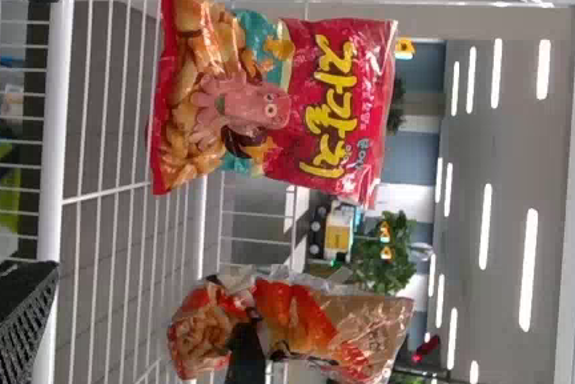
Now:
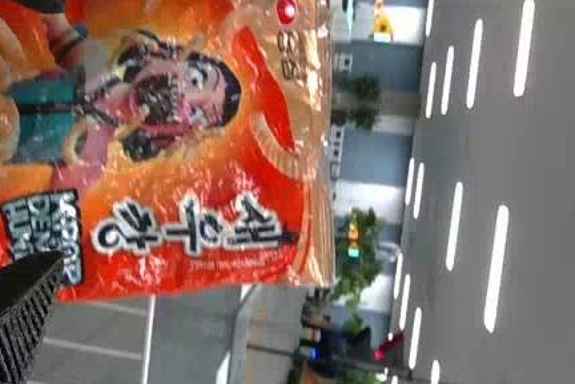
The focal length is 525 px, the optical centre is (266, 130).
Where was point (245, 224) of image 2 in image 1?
hidden
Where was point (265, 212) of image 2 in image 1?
hidden
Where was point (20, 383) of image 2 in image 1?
on the gripper
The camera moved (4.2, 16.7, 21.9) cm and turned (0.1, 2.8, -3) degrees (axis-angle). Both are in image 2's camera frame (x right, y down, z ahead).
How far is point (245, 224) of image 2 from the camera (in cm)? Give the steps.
Same point in image 1: hidden, so can't triangulate
Estimated depth ≈ 25.7 cm
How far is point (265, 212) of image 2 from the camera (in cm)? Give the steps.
Same point in image 1: hidden, so can't triangulate
Estimated depth ≈ 25.9 cm
